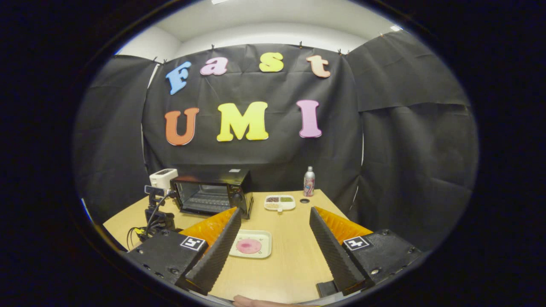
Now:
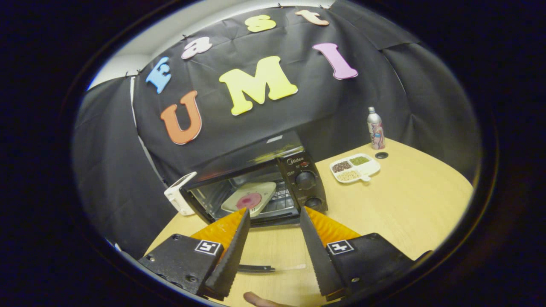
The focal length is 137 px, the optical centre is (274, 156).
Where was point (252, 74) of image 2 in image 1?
[242, 113]
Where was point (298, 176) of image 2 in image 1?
[234, 195]
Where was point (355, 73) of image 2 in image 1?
[318, 134]
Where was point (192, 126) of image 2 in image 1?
[185, 135]
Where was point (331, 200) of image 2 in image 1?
[254, 215]
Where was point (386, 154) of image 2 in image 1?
[308, 201]
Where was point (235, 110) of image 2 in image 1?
[220, 137]
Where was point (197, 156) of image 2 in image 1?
[180, 158]
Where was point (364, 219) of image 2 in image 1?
[264, 231]
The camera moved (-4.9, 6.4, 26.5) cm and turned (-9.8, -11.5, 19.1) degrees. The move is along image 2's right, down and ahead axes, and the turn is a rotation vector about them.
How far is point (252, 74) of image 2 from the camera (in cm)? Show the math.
In image 1: (242, 113)
Lens distortion: too large to triangulate
Estimated depth ≈ 55.8 cm
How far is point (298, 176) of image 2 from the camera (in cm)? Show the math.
In image 1: (234, 195)
Lens distortion: too large to triangulate
Estimated depth ≈ 25.2 cm
